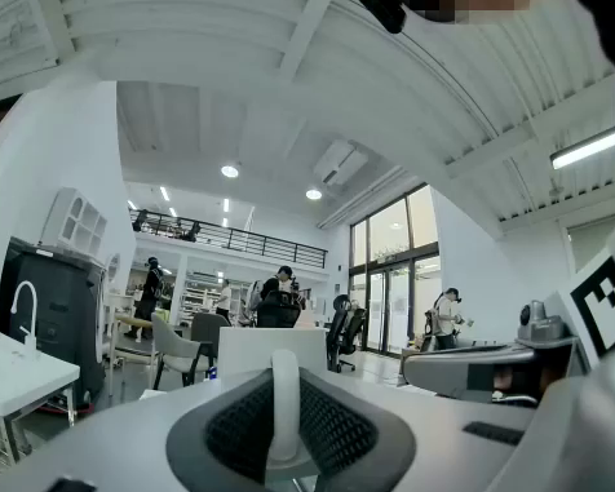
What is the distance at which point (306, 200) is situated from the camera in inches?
292.60

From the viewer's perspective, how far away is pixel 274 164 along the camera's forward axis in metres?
6.128

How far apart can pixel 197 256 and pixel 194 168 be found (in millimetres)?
3119

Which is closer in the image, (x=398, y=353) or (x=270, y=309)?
(x=270, y=309)

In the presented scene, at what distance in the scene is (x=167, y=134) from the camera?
497.6cm

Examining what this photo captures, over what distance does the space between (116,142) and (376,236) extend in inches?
259.95

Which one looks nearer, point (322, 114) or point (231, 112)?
point (322, 114)

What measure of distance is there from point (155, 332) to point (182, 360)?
27.5 cm

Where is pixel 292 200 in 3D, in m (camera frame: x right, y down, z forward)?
(-0.538, -1.710, 7.309)

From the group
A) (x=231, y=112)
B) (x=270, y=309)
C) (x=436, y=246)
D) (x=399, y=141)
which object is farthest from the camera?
(x=231, y=112)

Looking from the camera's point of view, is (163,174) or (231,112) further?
(163,174)

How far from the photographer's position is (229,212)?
24.514 feet

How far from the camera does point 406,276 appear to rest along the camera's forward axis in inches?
184.97

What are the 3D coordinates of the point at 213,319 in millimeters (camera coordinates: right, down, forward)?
(-836, 656, 1544)

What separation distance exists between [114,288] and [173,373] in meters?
2.653

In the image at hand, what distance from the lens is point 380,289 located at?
5.277 m

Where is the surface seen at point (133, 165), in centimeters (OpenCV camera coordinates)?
(-600.2, -307.9, 520.5)

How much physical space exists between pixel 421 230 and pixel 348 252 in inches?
102.93

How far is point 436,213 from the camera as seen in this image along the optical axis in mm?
3919

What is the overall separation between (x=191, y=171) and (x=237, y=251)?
3311 millimetres

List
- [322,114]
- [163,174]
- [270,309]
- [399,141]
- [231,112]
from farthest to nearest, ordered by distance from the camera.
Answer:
[163,174] → [231,112] → [270,309] → [399,141] → [322,114]

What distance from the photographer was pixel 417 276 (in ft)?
14.358

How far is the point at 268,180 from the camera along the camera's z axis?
22.202ft
